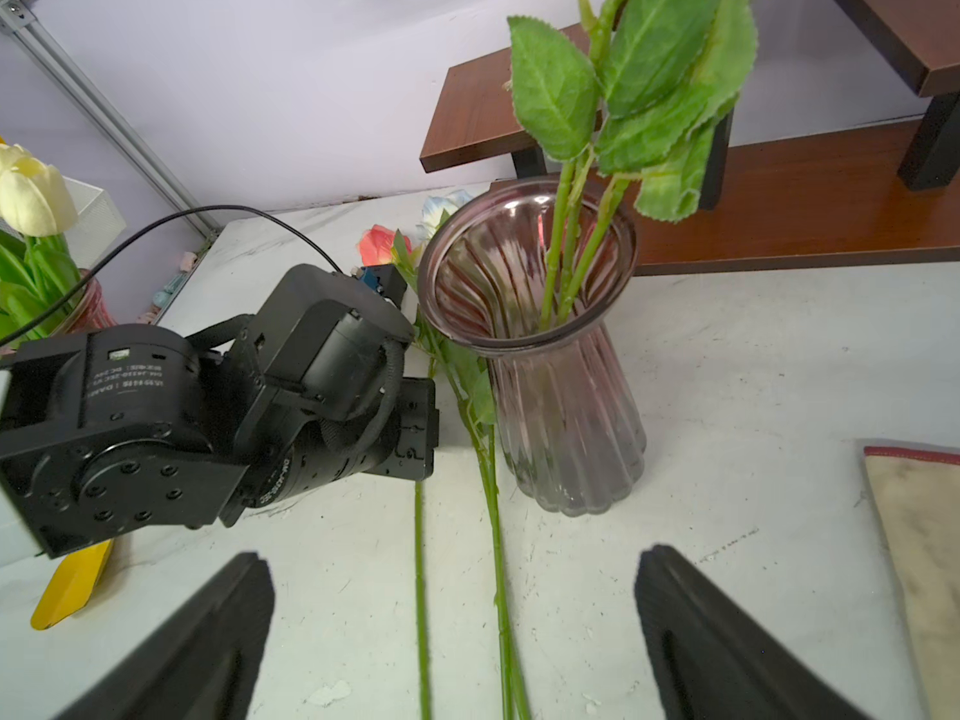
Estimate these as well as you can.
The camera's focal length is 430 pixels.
the slim vase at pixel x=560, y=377 distance from lens ... 21 cm
the slim vase lateral offset from jaws ... 5 cm to the right
